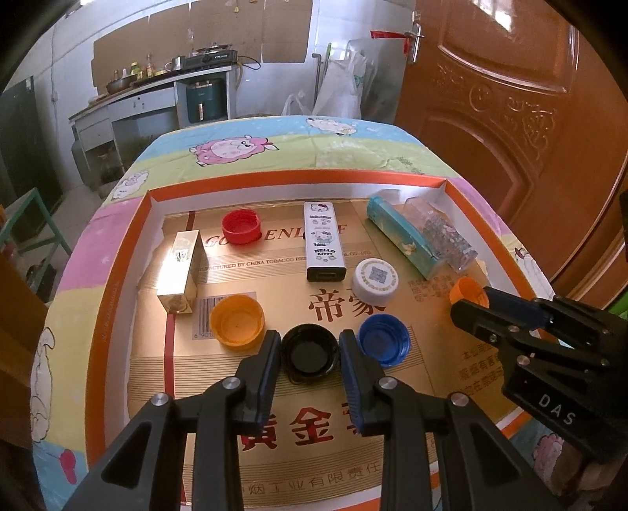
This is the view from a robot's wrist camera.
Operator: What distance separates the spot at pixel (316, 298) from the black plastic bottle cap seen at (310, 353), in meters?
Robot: Around 0.038 m, point to point.
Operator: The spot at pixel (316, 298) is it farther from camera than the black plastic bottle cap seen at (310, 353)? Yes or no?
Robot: Yes
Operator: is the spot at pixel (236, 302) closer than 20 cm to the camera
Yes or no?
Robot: Yes
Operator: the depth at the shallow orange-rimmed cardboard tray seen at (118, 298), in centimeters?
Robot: 11.6 cm.
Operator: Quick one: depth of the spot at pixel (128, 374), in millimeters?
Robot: About 104 mm.
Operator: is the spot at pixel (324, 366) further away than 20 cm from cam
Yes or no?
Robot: No
